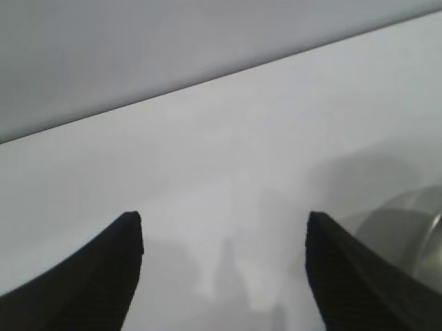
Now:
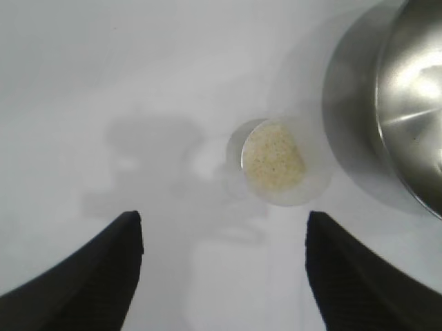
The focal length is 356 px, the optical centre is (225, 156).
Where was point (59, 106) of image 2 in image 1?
out of view
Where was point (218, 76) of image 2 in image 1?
[210, 304]
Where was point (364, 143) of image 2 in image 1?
out of view
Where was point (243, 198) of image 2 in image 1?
out of view
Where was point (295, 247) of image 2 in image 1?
out of view
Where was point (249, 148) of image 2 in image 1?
out of view
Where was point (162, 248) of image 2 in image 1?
out of view
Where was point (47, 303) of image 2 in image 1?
on the gripper
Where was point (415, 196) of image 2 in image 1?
out of view
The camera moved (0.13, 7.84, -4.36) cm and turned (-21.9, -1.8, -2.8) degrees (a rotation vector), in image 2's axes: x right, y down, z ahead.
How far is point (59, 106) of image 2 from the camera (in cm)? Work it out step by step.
In image 1: out of view, so can't triangulate
Depth by eye ≈ 33.2 cm
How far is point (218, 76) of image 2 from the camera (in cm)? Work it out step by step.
In image 1: (210, 304)
Lens distortion: small
Without the rotation = (210, 304) rotated by (21.9, 1.8, 2.8) degrees = (219, 160)
Disparity in y = 160 − 76 = 84 px
Pixels from centre = 160 − 156 = 4 px
Depth = (focal length × move down − pixels from centre × move ahead) ÷ disparity = (356 × 7.84 − 4 × (-4.36)) ÷ 84 = (2791.04 − (-17.44)) ÷ 84 = 2808.48 ÷ 84 = 33.4 cm
